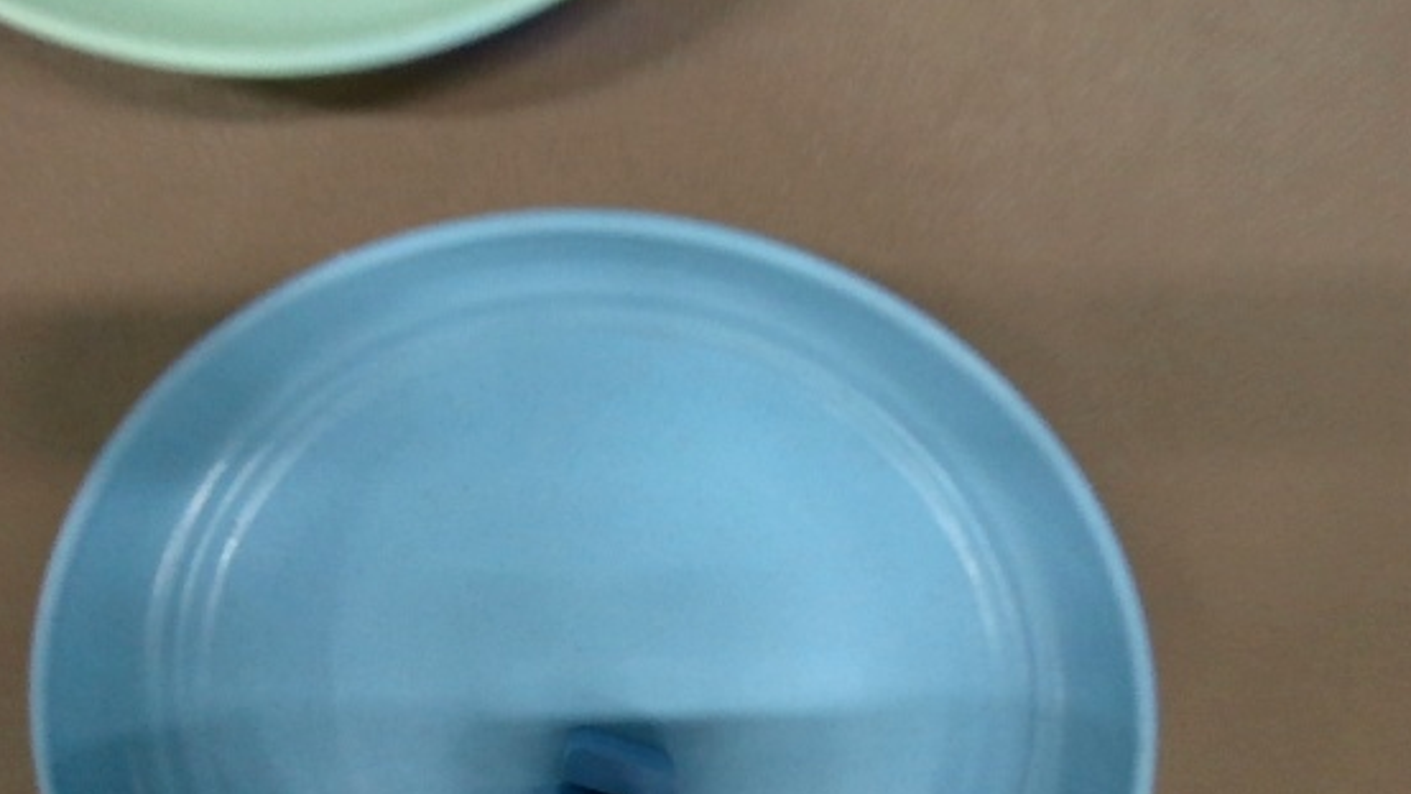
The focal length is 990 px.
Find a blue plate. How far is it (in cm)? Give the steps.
Pixel: (514, 481)
Edge pixels: (34, 653), (1146, 653)
Span in pixels = 1146 − 34 = 1112 px
Actual span ≈ 19.0 cm
Distance from the camera = focal length × actual span / span in pixels = 990 × 19.0 / 1112 = 16.9 cm
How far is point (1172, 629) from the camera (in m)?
0.192
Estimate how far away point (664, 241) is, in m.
0.151
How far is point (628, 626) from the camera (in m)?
0.187
